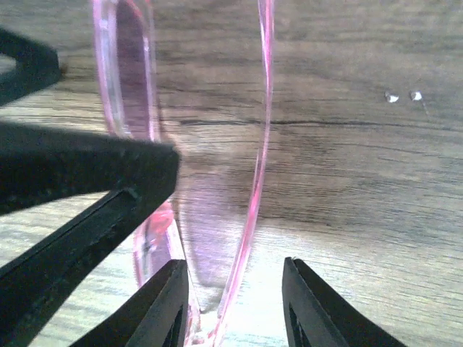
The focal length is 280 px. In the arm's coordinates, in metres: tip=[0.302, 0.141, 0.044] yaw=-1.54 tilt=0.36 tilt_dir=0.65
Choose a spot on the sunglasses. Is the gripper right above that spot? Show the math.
Sunglasses: at (257, 181)
Where the gripper would land: (248, 241)
Error right in the picture ~ 0.003 m
Error up in the picture ~ 0.027 m
Picture right, in the arm's axes = (cos(yaw), sin(yaw)) = (cos(-1.54), sin(-1.54)) = (0.031, -1.000)
Picture up, in the arm's axes = (-sin(yaw), cos(yaw)) = (1.000, 0.031)
Move = error right * picture right + error up * picture up = 0.003 * (0.031, -1.000) + 0.027 * (1.000, 0.031) = (0.027, -0.002) m
Target = tip + move = (0.302, 0.141) + (0.027, -0.002) = (0.329, 0.139) m
Length of the move = sqrt(0.027**2 + (-0.002)**2) = 0.027 m
Lined up (within 0.02 m)? 0.027 >= 0.02, so no
